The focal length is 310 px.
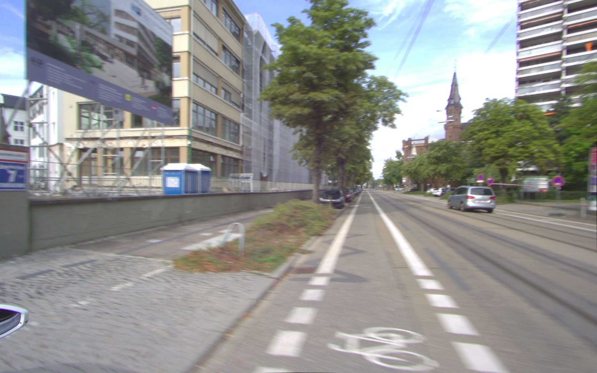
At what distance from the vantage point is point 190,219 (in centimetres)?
1133

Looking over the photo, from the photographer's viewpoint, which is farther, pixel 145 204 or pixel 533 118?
pixel 533 118

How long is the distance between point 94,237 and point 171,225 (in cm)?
294

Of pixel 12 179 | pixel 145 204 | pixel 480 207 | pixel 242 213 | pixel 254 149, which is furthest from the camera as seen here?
pixel 254 149

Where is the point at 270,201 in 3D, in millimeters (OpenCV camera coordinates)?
(-1963, 613, 20703)

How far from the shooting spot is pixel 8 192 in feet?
17.9

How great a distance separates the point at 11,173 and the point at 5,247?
1.32 meters

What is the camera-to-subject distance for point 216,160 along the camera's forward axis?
32.6 meters

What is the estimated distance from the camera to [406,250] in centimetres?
768

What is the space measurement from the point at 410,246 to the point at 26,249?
851 cm

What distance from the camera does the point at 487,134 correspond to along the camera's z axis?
1223 inches

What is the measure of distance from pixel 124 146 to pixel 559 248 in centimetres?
3127

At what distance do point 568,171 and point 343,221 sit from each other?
121 feet

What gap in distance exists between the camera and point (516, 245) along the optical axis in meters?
8.53

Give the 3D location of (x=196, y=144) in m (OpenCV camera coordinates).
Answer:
(-9.45, -4.21, 28.10)

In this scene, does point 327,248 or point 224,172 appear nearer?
point 327,248

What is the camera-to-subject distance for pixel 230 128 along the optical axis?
1413 inches

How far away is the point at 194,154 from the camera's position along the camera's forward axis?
106 feet

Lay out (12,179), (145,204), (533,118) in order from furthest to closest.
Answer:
(533,118) > (145,204) > (12,179)

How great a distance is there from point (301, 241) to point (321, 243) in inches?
24.9

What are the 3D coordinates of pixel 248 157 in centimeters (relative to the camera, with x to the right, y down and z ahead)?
(-669, -442, 4061)

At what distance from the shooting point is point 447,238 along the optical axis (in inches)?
369
